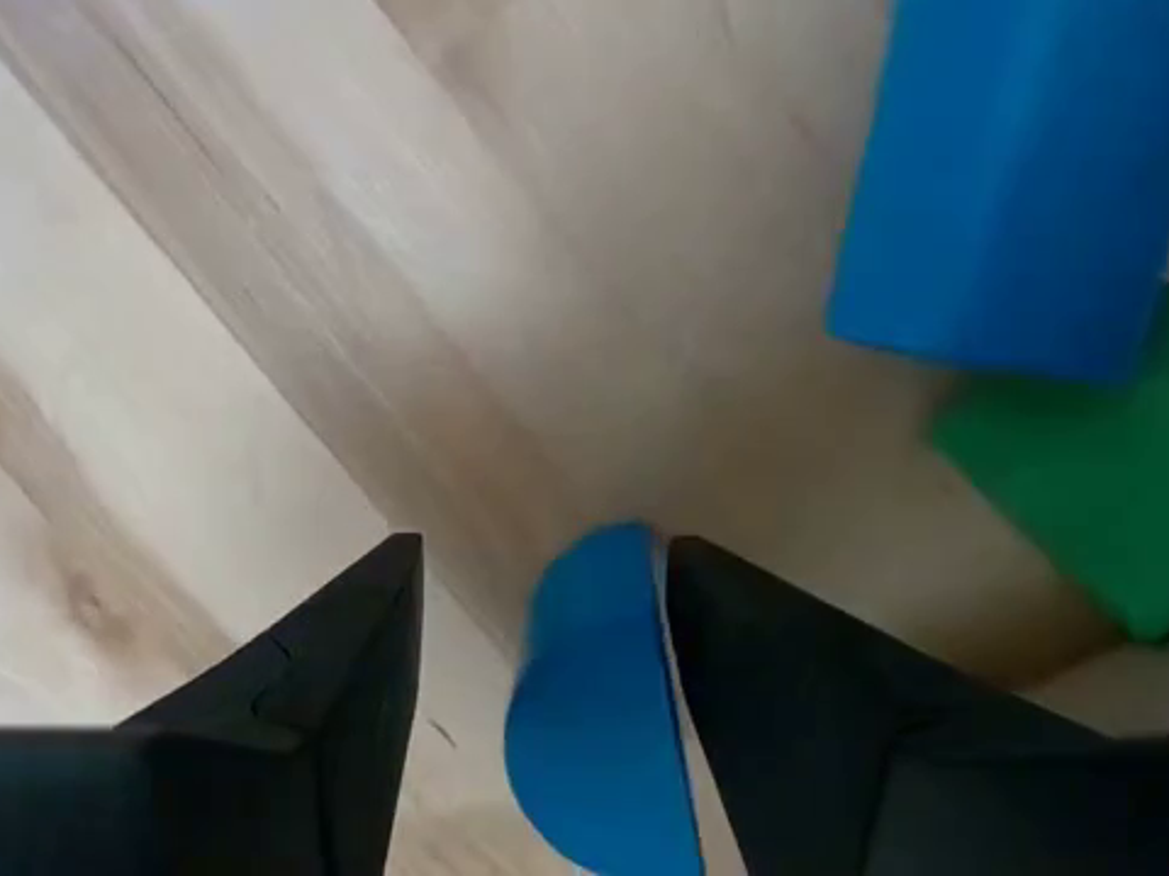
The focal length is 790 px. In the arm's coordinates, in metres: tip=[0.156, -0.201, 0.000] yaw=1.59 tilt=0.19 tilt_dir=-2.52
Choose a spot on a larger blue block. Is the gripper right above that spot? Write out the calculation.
Larger blue block: at (1014, 171)
Spot straight below the gripper: (544, 582)
Error right in the picture ≈ 0.045 m
Error up in the picture ≈ 0.051 m
Picture right, in the arm's axes = (cos(yaw), sin(yaw)) = (cos(1.59), sin(1.59)) = (-0.019, 1.000)
Picture up, in the arm's axes = (-sin(yaw), cos(yaw)) = (-1.000, -0.019)
Move = error right × picture right + error up × picture up = 0.045 × (-0.019, 1.000) + 0.051 × (-1.000, -0.019) = (-0.052, 0.044) m
Target = tip + move = (0.156, -0.201) + (-0.052, 0.044) = (0.104, -0.157) m
Length of the move = √((-0.052)² + 0.044²) = 0.068 m
Lined up (within 0.02 m)? 0.068 ≥ 0.02, so no
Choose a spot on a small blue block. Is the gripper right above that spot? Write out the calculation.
Small blue block: at (597, 704)
Spot straight below the gripper: (544, 582)
Error right in the picture ≈ 0.007 m
Error up in the picture ≈ -0.009 m
Picture right, in the arm's axes = (cos(yaw), sin(yaw)) = (cos(1.59), sin(1.59)) = (-0.019, 1.000)
Picture up, in the arm's axes = (-sin(yaw), cos(yaw)) = (-1.000, -0.019)
Move = error right × picture right + error up × picture up = 0.007 × (-0.019, 1.000) + (-0.009) × (-1.000, -0.019) = (0.009, 0.007) m
Target = tip + move = (0.156, -0.201) + (0.009, 0.007) = (0.165, -0.194) m
Length of the move = √(0.009² + 0.007²) = 0.011 m
Lined up (within 0.02 m)? 0.011 < 0.02, so yes
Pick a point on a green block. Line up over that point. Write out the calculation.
Green block: at (1126, 490)
Spot straight below the gripper: (544, 582)
Error right in the picture ≈ 0.066 m
Error up in the picture ≈ 0.018 m
Picture right, in the arm's axes = (cos(yaw), sin(yaw)) = (cos(1.59), sin(1.59)) = (-0.019, 1.000)
Picture up, in the arm's axes = (-sin(yaw), cos(yaw)) = (-1.000, -0.019)
Move = error right × picture right + error up × picture up = 0.066 × (-0.019, 1.000) + 0.018 × (-1.000, -0.019) = (-0.019, 0.066) m
Target = tip + move = (0.156, -0.201) + (-0.019, 0.066) = (0.137, -0.135) m
Length of the move = √((-0.019)² + 0.066²) = 0.069 m
Lined up before moving (within 0.02 m)? 0.069 ≥ 0.02, so no
